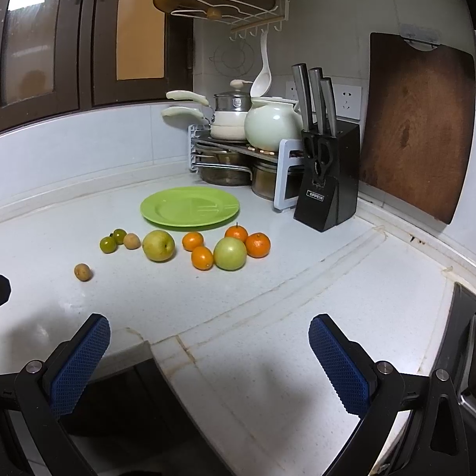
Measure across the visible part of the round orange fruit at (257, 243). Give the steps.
Real size ≈ 3.9 cm
Opposite edges: (255, 233), (261, 257)
Size in pixels = √((261 − 255)² + (257 − 233)²) = 25 px
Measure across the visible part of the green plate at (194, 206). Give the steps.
Real size ≈ 21.9 cm
Opposite edges: (140, 210), (239, 203)
Size in pixels = √((239 − 140)² + (210 − 203)²) = 99 px
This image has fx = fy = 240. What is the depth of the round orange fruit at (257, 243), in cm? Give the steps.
Depth = focal length × real size / size in pixels = 240 × 3.9 / 25 = 37.4 cm
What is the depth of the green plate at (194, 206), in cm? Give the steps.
Depth = focal length × real size / size in pixels = 240 × 21.9 / 99 = 53.1 cm
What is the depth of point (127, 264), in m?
0.37
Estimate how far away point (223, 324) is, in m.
0.28
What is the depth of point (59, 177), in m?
0.59
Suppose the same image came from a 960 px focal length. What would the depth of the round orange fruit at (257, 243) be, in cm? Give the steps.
Depth = focal length × real size / size in pixels = 960 × 3.9 / 25 = 149.8 cm
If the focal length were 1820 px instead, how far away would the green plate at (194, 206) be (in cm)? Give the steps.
Depth = focal length × real size / size in pixels = 1820 × 21.9 / 99 = 402.6 cm
